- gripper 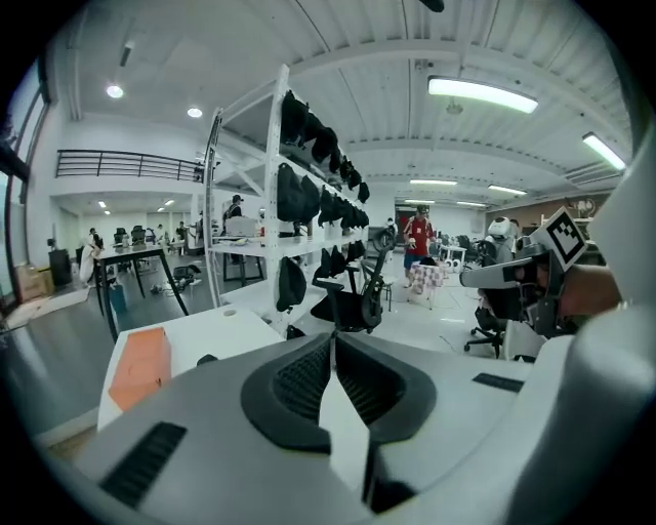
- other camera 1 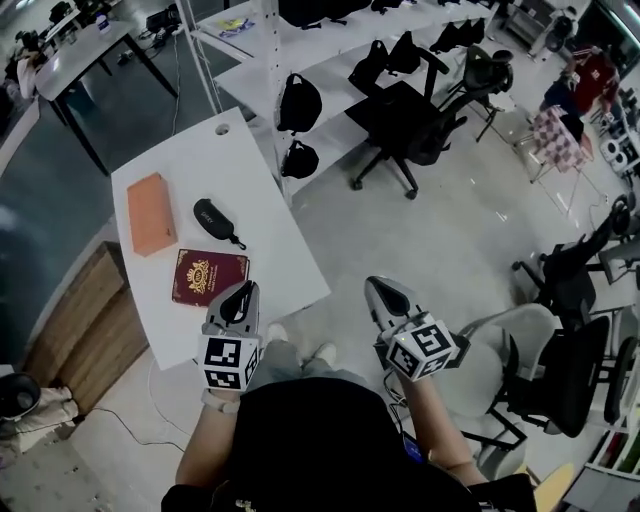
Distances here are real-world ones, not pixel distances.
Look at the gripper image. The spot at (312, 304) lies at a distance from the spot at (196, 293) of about 1.93 m.
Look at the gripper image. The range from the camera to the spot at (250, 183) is 0.63 m.
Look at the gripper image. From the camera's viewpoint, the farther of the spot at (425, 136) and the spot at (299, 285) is the spot at (425, 136).
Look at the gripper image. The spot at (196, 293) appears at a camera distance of 1.75 m.
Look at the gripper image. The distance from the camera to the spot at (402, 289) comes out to 2.80 m.
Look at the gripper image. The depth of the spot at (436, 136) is 1.88 m.
